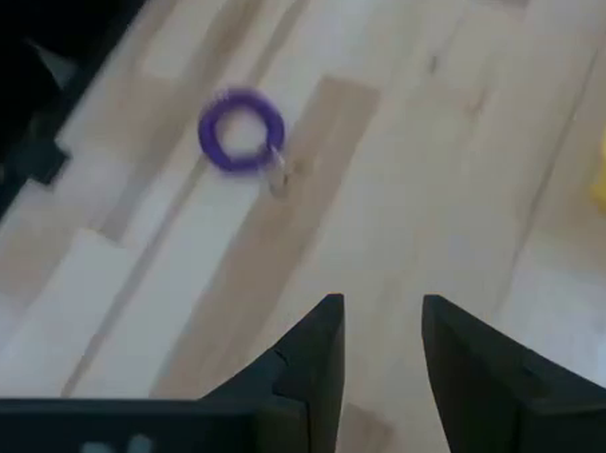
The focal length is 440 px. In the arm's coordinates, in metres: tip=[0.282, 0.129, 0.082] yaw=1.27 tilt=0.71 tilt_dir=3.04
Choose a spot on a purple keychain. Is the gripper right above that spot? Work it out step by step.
Purple keychain: at (256, 163)
Where the gripper would land: (400, 343)
Offset right in the image ~ -0.075 m
Offset up in the image ~ 0.095 m
Image right, in the arm's axes = (cos(yaw), sin(yaw)) = (cos(1.27), sin(1.27)) = (0.296, 0.955)
Image up, in the arm's axes = (-sin(yaw), cos(yaw)) = (-0.955, 0.296)
Move = offset right * image right + offset up * image up = -0.075 * (0.296, 0.955) + 0.095 * (-0.955, 0.296) = (-0.113, -0.044) m
Target = tip + move = (0.282, 0.129) + (-0.113, -0.044) = (0.169, 0.085) m
Length of the move = sqrt((-0.113)**2 + (-0.044)**2) = 0.121 m
Lined up (within 0.02 m)? 0.121 >= 0.02, so no
